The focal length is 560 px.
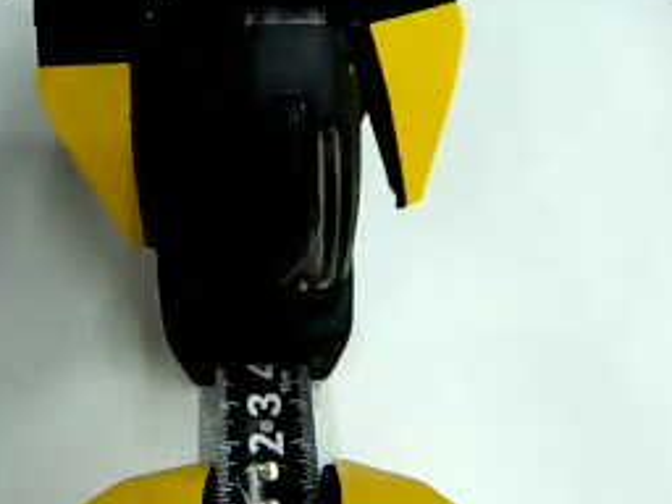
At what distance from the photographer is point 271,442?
12.4cm

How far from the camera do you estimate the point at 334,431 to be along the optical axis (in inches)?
5.58

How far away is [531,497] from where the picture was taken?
134mm

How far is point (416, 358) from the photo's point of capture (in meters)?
0.156

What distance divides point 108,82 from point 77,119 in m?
0.011

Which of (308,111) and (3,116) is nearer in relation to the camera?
(308,111)

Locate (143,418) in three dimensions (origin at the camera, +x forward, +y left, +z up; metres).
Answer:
(0.138, 0.050, -0.046)

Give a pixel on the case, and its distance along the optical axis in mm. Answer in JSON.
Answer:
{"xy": [250, 179], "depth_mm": 98}

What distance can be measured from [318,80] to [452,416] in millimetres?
98

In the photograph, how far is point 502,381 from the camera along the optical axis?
154 millimetres

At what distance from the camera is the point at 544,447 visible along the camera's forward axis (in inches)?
5.62

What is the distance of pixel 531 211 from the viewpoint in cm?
19.4

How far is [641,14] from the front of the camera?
1.012 ft

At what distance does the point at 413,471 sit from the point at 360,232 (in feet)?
0.257

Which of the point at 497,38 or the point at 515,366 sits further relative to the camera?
the point at 497,38

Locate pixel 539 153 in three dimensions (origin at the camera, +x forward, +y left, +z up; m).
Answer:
(0.212, -0.083, 0.038)

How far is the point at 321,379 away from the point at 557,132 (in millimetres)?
150
